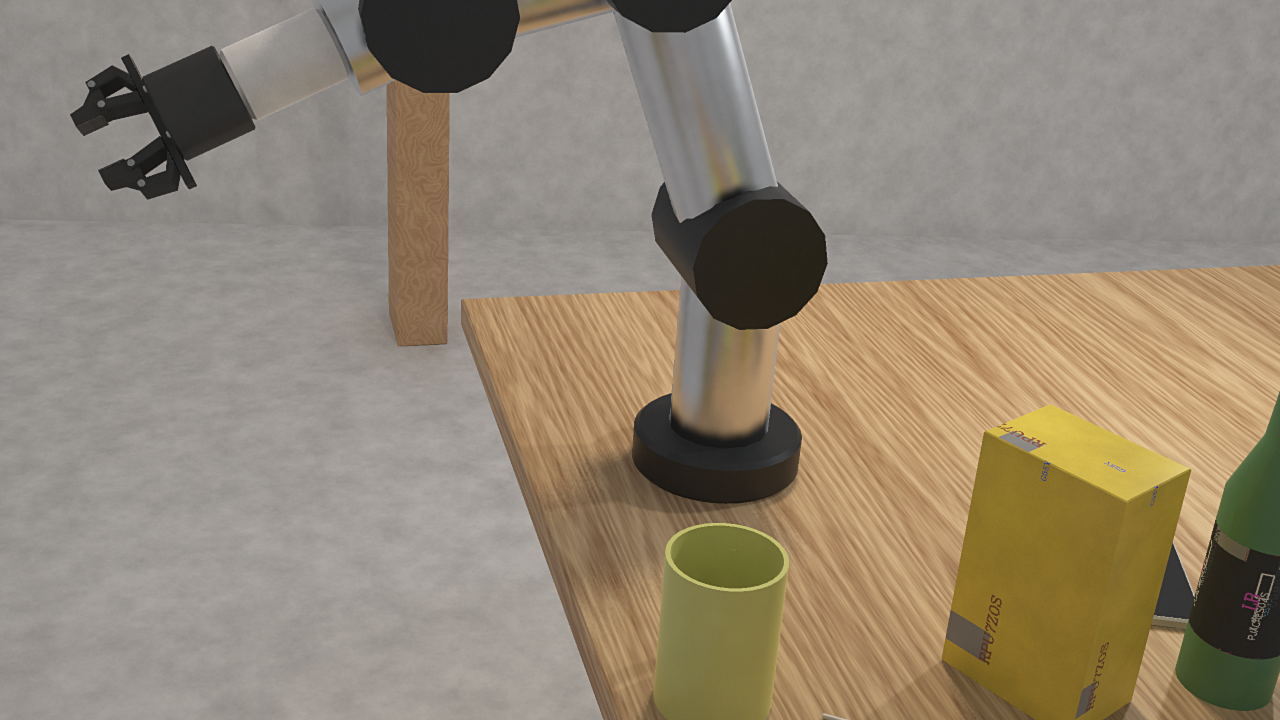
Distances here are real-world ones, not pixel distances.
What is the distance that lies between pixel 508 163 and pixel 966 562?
2.722 m

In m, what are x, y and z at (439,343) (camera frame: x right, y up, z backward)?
(-0.407, 0.033, -2.940)

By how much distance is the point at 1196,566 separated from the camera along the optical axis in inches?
41.96

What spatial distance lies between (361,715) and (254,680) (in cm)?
16.5

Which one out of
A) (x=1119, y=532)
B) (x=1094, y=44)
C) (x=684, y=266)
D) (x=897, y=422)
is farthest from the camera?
(x=1094, y=44)

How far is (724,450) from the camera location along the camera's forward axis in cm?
110.7

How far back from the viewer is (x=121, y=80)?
3.072 ft

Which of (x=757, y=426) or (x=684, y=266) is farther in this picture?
(x=757, y=426)

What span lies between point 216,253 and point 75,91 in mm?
491

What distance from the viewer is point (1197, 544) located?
1.094m

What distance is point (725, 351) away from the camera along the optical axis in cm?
107.6

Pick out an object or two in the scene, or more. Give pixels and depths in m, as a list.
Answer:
- mug (719,624): 0.825 m

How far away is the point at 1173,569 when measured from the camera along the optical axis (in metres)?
1.044

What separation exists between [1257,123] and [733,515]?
3101 millimetres

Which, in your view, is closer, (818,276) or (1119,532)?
(1119,532)

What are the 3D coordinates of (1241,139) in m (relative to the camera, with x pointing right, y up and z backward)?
(1.543, 0.566, -3.715)

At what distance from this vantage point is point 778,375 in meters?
1.315

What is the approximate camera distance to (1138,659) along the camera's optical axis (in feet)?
2.944
